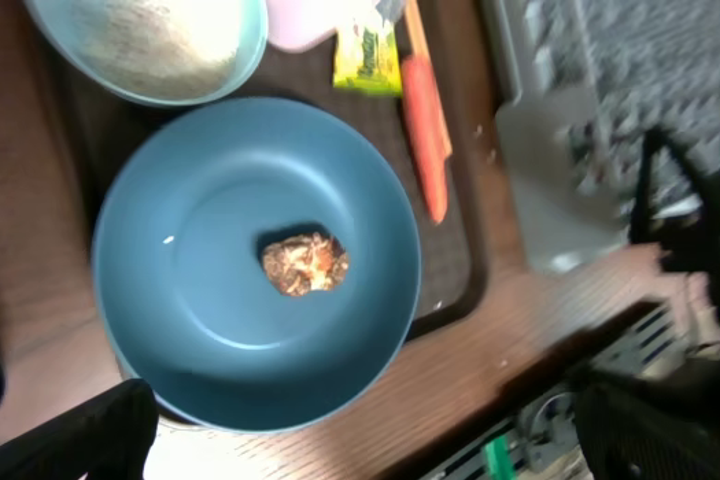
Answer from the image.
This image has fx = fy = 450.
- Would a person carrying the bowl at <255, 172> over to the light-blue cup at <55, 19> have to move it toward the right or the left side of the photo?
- left
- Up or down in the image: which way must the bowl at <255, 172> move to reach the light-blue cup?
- up
